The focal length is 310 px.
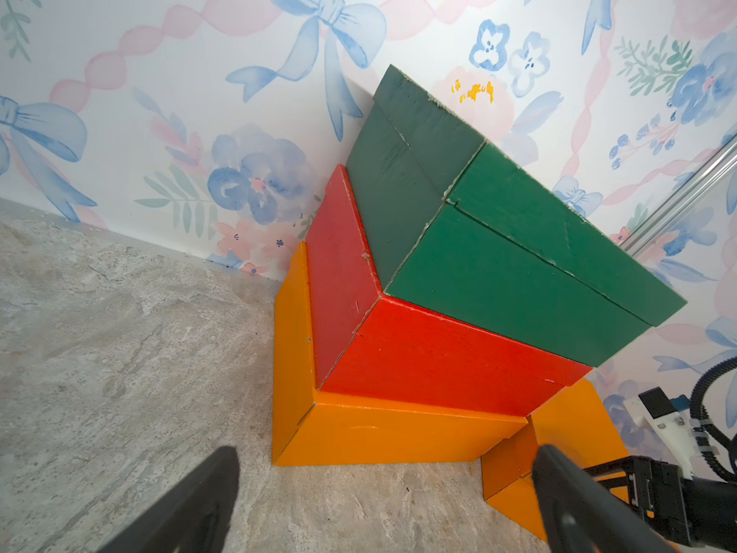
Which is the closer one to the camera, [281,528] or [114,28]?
[281,528]

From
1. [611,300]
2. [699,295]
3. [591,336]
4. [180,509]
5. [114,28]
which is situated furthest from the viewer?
[699,295]

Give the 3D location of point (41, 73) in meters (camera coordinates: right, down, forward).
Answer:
(-0.350, -0.204, 0.362)

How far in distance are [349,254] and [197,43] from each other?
0.30m

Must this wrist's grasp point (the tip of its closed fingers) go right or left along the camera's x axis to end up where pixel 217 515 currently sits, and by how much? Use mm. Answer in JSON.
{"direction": "left", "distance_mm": 46}

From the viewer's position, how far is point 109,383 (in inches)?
12.54

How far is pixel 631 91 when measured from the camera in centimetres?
50.4

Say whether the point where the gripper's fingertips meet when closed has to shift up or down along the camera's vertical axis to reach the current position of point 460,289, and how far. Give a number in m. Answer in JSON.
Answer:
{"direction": "up", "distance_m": 0.042}

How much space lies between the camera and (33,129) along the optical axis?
38.8 centimetres

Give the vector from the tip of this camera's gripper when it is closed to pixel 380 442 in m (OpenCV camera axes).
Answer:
(0.008, 0.129, 0.265)

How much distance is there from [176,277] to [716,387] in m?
0.97

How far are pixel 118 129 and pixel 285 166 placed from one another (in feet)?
0.64

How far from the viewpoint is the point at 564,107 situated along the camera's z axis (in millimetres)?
504

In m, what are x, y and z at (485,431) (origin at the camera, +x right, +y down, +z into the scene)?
(0.162, 0.201, 0.414)

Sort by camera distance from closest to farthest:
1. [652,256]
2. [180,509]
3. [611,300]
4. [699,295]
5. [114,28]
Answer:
[180,509] < [611,300] < [114,28] < [699,295] < [652,256]

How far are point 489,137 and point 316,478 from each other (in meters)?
0.53

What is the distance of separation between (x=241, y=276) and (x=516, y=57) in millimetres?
521

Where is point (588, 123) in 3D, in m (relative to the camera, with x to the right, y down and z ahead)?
(0.391, -0.254, 0.528)

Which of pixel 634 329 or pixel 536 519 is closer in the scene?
pixel 634 329

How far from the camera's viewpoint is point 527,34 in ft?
1.42

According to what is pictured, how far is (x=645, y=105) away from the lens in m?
0.52

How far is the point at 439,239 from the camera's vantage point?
206 mm

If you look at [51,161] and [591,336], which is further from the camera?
[51,161]

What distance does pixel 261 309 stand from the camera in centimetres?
48.3

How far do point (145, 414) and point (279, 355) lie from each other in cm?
14.0

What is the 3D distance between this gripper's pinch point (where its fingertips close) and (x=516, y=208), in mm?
168

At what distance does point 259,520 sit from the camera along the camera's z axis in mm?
293
